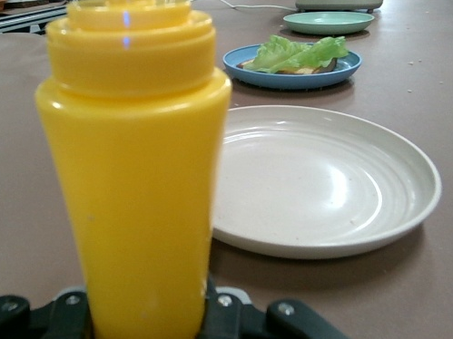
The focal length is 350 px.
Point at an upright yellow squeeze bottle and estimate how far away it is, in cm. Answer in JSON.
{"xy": [132, 162], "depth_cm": 7.3}
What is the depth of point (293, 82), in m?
0.44
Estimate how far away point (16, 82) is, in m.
0.57
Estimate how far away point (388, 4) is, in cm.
115.3
